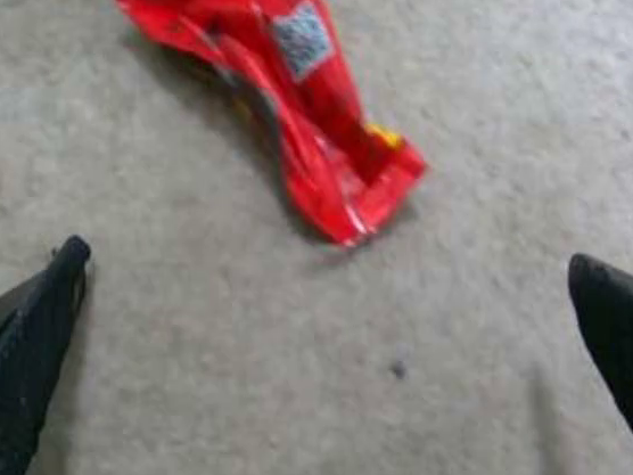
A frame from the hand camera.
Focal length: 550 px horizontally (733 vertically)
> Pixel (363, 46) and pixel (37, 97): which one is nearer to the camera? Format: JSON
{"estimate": "pixel (37, 97)"}
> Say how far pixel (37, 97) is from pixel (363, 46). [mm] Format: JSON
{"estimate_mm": 95}
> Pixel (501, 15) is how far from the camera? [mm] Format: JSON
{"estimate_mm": 198}
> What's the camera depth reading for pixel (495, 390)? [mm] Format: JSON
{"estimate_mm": 140}
